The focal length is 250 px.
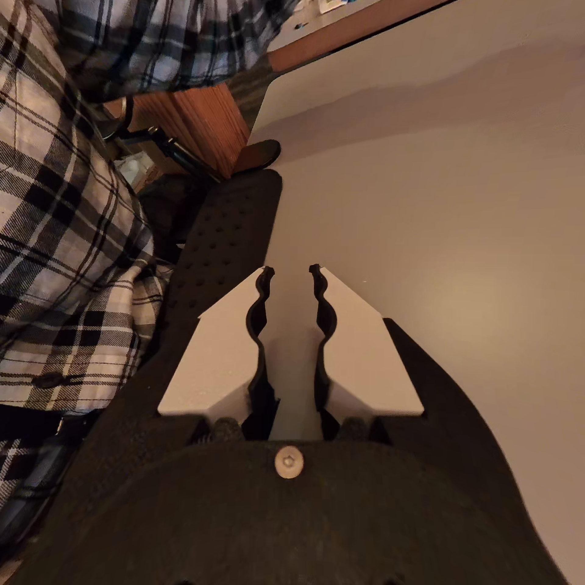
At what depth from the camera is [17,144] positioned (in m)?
0.140

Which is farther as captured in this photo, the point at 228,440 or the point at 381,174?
the point at 381,174

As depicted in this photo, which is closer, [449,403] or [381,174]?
[449,403]

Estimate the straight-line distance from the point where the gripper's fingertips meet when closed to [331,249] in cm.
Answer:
7.6

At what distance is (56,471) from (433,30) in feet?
2.000

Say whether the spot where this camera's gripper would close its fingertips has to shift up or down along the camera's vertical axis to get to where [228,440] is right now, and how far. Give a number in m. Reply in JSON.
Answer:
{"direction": "down", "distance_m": 0.048}

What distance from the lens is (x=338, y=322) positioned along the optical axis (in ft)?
0.300

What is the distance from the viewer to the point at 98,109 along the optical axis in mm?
412

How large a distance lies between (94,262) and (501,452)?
0.241 metres

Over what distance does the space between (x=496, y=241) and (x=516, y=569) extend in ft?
0.603

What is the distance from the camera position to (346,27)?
1.301ft

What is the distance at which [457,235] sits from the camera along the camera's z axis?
0.590 ft

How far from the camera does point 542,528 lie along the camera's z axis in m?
0.103

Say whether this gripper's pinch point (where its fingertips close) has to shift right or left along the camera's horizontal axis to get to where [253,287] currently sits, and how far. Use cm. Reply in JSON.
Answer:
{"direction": "left", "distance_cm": 1.8}

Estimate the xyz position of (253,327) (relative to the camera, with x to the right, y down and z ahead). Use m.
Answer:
(-0.015, 0.013, 0.094)

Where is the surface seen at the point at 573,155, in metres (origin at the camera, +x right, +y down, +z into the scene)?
(0.203, -0.099, 0.177)

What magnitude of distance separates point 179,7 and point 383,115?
0.746 feet

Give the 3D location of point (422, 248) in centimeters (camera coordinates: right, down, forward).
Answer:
(9.8, -3.3, 18.5)

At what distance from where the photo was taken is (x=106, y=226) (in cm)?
19.2

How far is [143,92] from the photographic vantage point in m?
0.282

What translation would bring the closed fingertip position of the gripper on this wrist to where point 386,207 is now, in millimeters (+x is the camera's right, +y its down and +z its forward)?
(82, -61, 65)

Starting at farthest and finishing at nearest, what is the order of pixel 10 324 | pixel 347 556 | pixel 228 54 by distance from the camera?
pixel 228 54 → pixel 10 324 → pixel 347 556

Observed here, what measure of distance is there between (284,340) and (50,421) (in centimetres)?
14.9

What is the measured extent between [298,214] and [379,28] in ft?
1.282

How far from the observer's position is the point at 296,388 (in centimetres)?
16.8

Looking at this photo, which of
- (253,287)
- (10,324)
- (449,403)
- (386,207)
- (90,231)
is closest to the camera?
(449,403)
